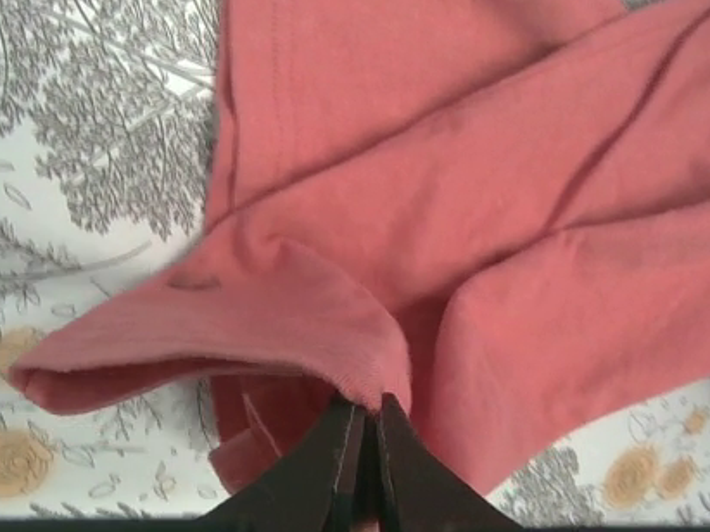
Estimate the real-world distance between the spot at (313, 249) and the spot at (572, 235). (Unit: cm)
Roughly 11.4 centimetres

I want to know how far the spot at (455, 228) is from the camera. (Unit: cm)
Roughly 26.8 centimetres

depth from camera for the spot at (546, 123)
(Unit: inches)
Roughly 10.8 inches

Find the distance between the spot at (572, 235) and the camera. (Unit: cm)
Roughly 28.5 centimetres

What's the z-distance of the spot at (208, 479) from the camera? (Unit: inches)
Roughly 10.3 inches

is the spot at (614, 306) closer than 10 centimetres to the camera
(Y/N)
N

